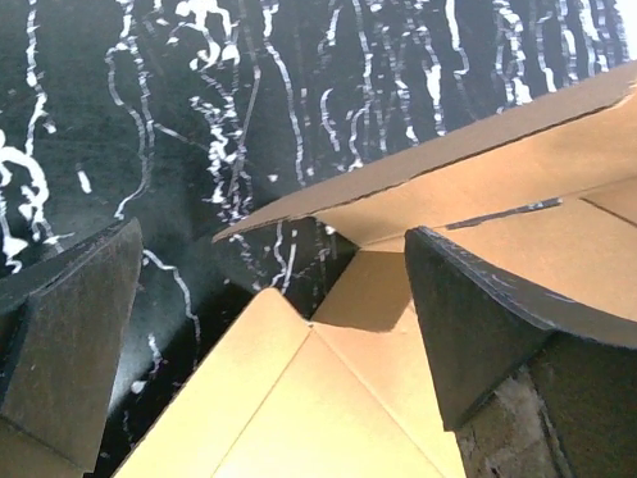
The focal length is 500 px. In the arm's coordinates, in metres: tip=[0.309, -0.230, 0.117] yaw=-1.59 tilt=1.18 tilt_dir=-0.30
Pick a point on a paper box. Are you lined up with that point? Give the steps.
Paper box: at (587, 235)
Where the gripper would land if it went straight down: (149, 256)
Error right in the picture ≈ 0.153 m
Error up in the picture ≈ 0.010 m
Picture right, in the arm's axes = (cos(yaw), sin(yaw)) = (cos(-1.59), sin(-1.59)) = (-0.019, -1.000)
Picture up, in the arm's axes = (-sin(yaw), cos(yaw)) = (1.000, -0.019)
Move = error right × picture right + error up × picture up = 0.153 × (-0.019, -1.000) + 0.010 × (1.000, -0.019) = (0.007, -0.153) m
Goal = tip + move = (0.309, -0.230) + (0.007, -0.153) = (0.316, -0.383) m
Distance to move = √(0.007² + (-0.153)²) = 0.153 m
Lined up (within 0.02 m)? 0.153 ≥ 0.02, so no
